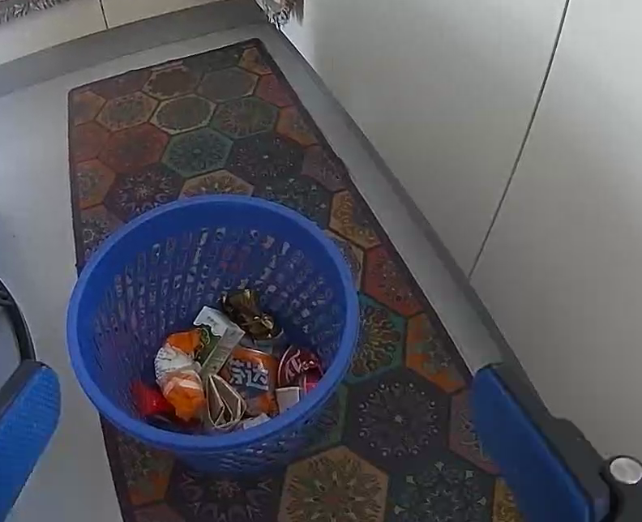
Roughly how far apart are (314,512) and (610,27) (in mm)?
556

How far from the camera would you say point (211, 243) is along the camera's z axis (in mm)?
529

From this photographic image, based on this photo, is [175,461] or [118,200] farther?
[118,200]

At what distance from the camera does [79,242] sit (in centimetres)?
76.3

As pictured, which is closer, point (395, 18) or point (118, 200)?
point (395, 18)

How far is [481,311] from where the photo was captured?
681 mm

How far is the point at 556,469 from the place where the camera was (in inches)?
2.86

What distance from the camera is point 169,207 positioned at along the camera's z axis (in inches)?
18.91

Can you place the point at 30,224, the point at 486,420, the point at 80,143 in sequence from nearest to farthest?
the point at 486,420 < the point at 30,224 < the point at 80,143

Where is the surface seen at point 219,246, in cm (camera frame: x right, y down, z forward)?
(-11.0, -1.5, 53.5)

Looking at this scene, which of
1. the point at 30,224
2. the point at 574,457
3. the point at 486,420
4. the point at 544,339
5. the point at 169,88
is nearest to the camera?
the point at 574,457

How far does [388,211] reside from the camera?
81.4 cm

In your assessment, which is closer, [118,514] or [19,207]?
[118,514]

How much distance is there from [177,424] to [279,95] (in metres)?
0.73

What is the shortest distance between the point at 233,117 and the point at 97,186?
306 mm

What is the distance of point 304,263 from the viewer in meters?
0.50

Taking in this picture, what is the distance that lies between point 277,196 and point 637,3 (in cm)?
64.6

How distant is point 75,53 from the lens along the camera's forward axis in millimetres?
1013

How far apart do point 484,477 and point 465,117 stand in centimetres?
42.3

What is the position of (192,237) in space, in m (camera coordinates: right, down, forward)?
(-0.135, -0.025, 0.515)

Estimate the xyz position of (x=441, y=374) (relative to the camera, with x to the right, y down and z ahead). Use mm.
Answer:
(161, 151, 639)

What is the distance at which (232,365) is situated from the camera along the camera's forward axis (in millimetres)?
561

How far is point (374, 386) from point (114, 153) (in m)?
0.65
